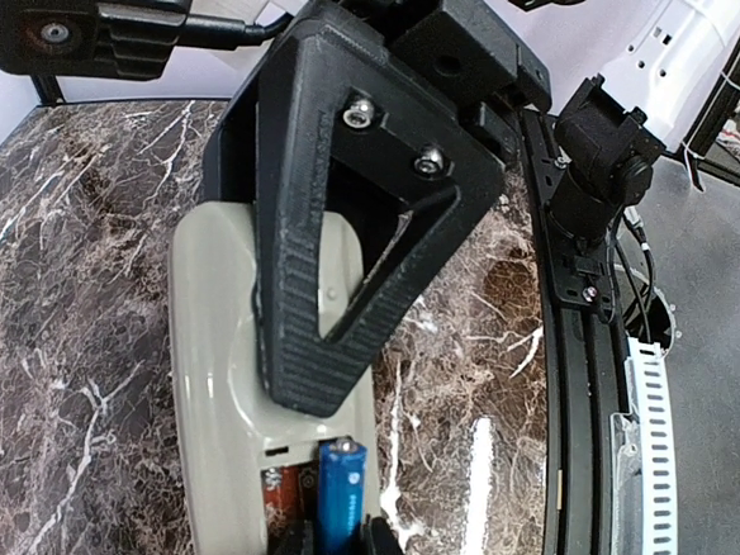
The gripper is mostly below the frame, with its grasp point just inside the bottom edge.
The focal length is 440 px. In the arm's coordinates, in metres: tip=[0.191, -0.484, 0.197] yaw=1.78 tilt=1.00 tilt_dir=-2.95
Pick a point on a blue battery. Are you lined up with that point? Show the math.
Blue battery: at (341, 493)
Spot straight below the gripper: (331, 550)
Error right in the picture ≈ 0.000 m
Error up in the picture ≈ 0.008 m
Picture right, in the arm's axes = (cos(yaw), sin(yaw)) = (cos(1.78), sin(1.78)) = (-0.208, 0.978)
Picture up, in the arm's axes = (-sin(yaw), cos(yaw)) = (-0.978, -0.208)
Move = error right × picture right + error up × picture up = 0.000 × (-0.208, 0.978) + 0.008 × (-0.978, -0.208) = (-0.008, -0.002) m
Target = tip + move = (0.191, -0.484) + (-0.008, -0.002) = (0.183, -0.486) m
Distance to move = √((-0.008)² + (-0.002)²) = 0.008 m
Lined up (within 0.02 m)? 0.008 < 0.02, so yes
